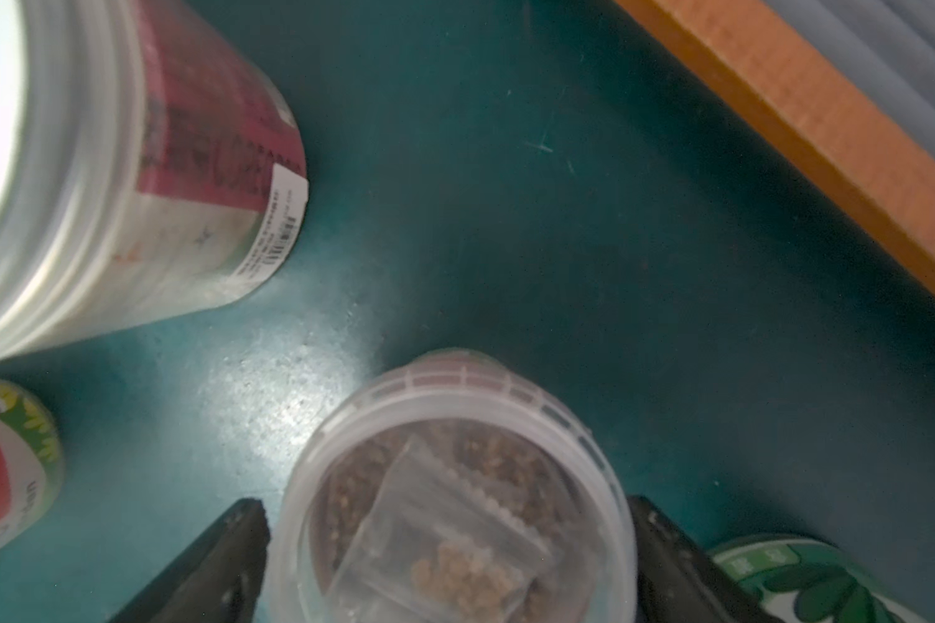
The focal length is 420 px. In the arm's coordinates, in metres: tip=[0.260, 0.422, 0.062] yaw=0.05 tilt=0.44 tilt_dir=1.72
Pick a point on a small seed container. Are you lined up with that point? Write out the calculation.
Small seed container: pixel (453, 518)
Where the gripper would land: (436, 526)
Gap right in the picture ≈ 0.004 m
Gap up in the picture ≈ 0.011 m
Picture right, in the arm's axes = (cos(yaw), sin(yaw)) = (cos(0.05), sin(0.05)) = (0.999, 0.050)
Picture up, in the arm's axes = (-sin(yaw), cos(yaw)) = (-0.050, 0.999)
Move = gap right * picture right + gap up * picture up = 0.004 * (0.999, 0.050) + 0.011 * (-0.050, 0.999) = (0.003, 0.011) m
Goal = tip + move = (0.260, 0.422) + (0.003, 0.011) = (0.263, 0.433) m
Distance to move = sqrt(0.003^2 + 0.011^2) = 0.011 m
Lined up (within 0.02 m)? 0.011 < 0.02, so yes
